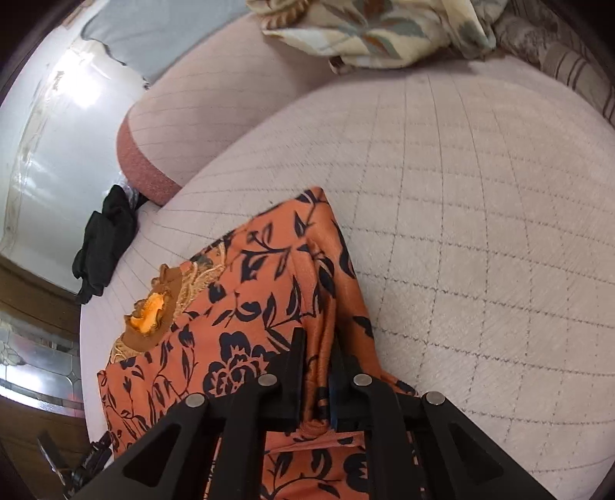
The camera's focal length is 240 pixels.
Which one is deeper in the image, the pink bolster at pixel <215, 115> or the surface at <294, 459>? the pink bolster at pixel <215, 115>
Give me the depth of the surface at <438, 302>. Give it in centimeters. approximately 11.9 centimeters
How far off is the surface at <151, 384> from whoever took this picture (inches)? approximately 6.2 inches
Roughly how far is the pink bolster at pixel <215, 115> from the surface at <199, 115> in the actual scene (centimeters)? approximately 2.8 centimeters
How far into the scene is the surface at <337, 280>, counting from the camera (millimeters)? approximately 126 millimeters
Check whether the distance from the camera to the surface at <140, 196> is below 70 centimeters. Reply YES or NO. YES
